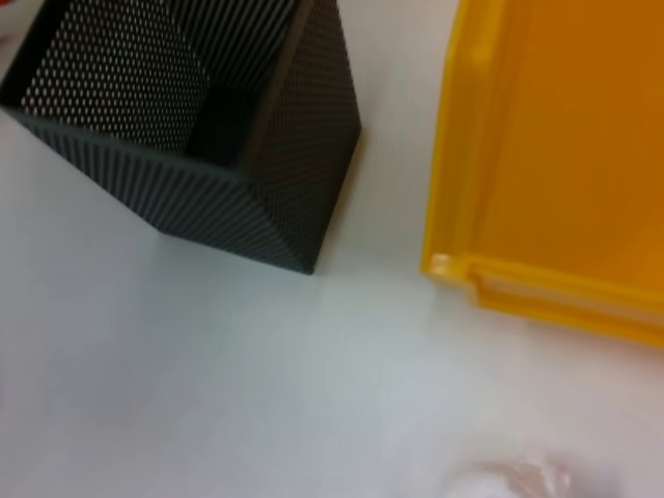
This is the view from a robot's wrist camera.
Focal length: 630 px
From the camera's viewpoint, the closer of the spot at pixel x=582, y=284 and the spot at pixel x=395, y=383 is the spot at pixel x=582, y=284.
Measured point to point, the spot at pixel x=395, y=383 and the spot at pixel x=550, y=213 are 0.090 m apart.
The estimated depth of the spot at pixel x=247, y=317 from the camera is 0.252 m.
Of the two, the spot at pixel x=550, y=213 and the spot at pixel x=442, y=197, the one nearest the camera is the spot at pixel x=442, y=197.
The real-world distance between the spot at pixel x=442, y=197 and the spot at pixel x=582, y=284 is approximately 0.047 m.
